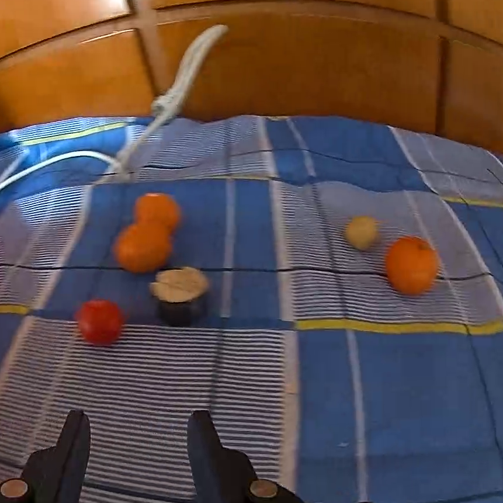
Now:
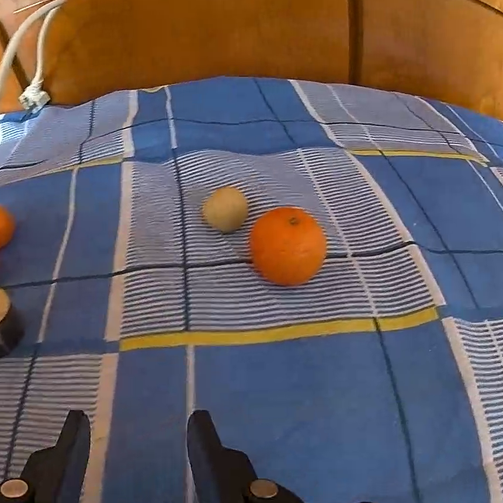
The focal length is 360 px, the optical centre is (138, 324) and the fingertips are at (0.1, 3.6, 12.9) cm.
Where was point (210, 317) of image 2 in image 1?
[360, 311]
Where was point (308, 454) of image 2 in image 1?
[432, 413]
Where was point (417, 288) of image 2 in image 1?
[492, 307]
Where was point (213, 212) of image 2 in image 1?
[354, 233]
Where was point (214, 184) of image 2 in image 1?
[348, 211]
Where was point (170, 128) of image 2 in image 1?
[305, 157]
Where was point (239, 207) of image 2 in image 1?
[374, 233]
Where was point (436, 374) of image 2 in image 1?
out of view
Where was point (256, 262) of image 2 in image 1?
[389, 275]
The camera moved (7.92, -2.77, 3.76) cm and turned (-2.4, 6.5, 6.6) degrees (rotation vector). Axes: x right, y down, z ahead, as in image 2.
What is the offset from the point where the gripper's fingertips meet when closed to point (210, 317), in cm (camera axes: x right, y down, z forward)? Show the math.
Match in image 1: (360, 311)
Lens distortion: too large to triangulate
Depth ≈ 17.0 cm
Right of the camera = (x − centre x) × depth / focal length = (210 − 138) × 17.0 / 360 = 3.4 cm
Down from the camera = (y − centre y) × depth / focal length = (317 − 324) × 17.0 / 360 = -0.3 cm
From the fingertips = (right, down, depth) − fingertips = (3.4, -0.3, 17.0) − (0.1, 3.6, 12.9) = (3.3, -3.9, 4.1) cm
Between the fingers? no
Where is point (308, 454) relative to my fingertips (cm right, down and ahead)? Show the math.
Match in image 1: (432, 413)
Lens distortion: significant, but it mostly cancels in the depth
With the camera's turn undone = (432, 413) rotated by (2.4, -6.5, -6.6) degrees = (374, 362)
Disparity in y = 362 − 454 = -92 px
Pixels from centre = 362 − 324 = 38 px
Depth = (focal length × move down − pixels from centre × move ahead) / disparity = (360 × (-2.77) − 38 × 3.76) / (-92) = (-997.2 − 142.88) / (-92) = -1140.08 / (-92) = 12.4 cm
Right of the camera ≈ 6.7 cm
Down from the camera ≈ 5.1 cm
From the fingertips = (right, down, depth) − fingertips = (6.7, 5.1, 12.4) − (0.1, 3.6, 12.9) = (6.6, 1.5, -0.5) cm
Between the fingers? no
